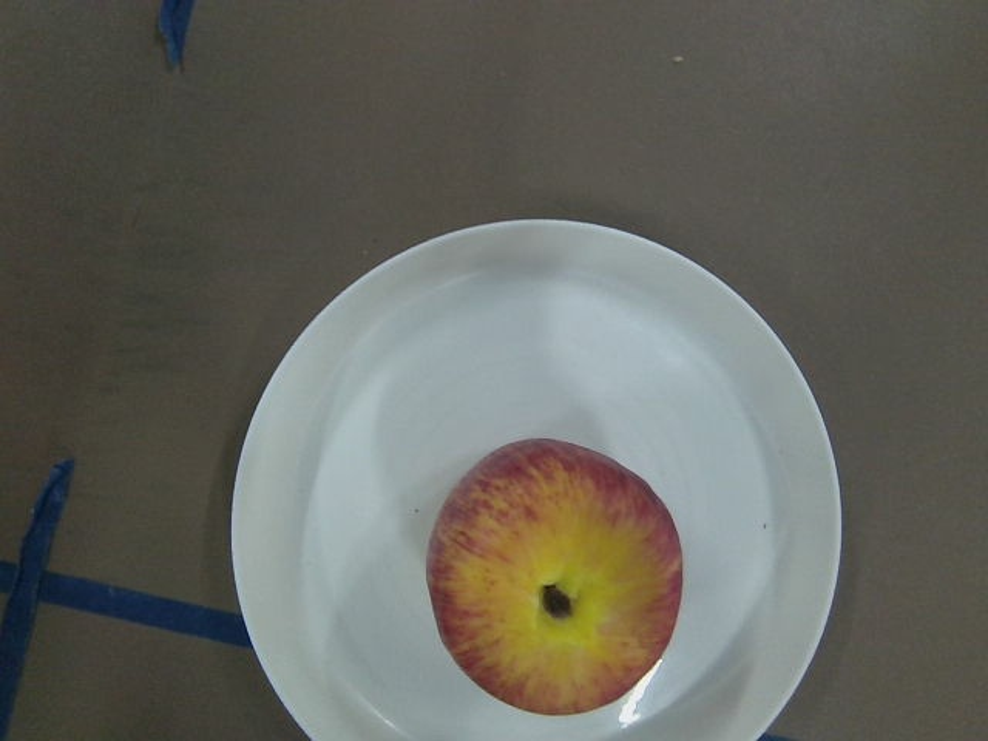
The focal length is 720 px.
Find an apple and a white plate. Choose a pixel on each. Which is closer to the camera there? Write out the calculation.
Apple: at (553, 564), depth ≈ 17.2 cm
White plate: at (496, 335), depth ≈ 22.8 cm
Comparison: 17.2 < 22.8
Closer: apple
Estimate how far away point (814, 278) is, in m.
0.24
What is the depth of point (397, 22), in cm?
23.4
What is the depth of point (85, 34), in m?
0.23
